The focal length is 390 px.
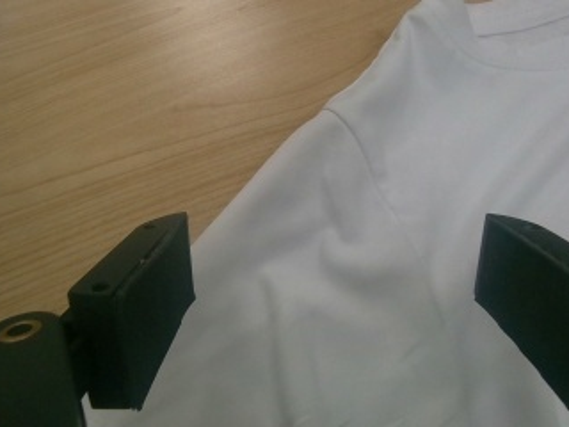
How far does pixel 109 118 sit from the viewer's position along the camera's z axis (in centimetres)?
15.4

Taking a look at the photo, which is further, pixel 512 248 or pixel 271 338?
pixel 271 338

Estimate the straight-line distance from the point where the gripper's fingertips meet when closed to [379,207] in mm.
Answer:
28

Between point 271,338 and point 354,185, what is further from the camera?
point 354,185

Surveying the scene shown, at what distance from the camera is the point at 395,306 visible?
0.383 feet

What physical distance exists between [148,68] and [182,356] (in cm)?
11.9

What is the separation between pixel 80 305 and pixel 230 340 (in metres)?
0.06

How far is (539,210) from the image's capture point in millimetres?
129

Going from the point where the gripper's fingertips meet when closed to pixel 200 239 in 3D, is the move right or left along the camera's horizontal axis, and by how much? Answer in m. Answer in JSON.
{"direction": "left", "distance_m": 0.042}

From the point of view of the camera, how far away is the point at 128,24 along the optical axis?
0.18m

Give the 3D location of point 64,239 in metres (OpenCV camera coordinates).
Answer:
(-0.073, 0.009, 0.131)

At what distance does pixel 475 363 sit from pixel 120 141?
0.14 m

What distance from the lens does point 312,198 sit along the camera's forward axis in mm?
126

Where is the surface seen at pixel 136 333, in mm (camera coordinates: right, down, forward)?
(-25, 21, 67)

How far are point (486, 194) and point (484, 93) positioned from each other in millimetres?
48

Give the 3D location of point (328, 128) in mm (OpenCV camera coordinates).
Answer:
(17, -32, 146)

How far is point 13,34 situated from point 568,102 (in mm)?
241

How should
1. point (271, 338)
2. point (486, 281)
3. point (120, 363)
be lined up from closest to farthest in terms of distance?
point (120, 363) < point (486, 281) < point (271, 338)

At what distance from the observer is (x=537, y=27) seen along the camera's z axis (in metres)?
0.17

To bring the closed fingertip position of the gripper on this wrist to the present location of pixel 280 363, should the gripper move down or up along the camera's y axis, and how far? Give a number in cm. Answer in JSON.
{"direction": "down", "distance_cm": 3.6}

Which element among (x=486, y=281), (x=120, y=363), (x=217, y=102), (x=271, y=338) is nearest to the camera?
(x=120, y=363)

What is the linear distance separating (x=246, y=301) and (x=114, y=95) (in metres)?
0.10

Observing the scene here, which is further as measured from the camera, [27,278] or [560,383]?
[27,278]

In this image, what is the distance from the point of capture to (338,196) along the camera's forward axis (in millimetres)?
132

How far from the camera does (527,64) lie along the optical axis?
6.24 inches

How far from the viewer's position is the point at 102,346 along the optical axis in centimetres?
6.3

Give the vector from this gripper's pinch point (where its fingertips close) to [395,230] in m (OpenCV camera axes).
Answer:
(0.023, -0.002, 0.015)
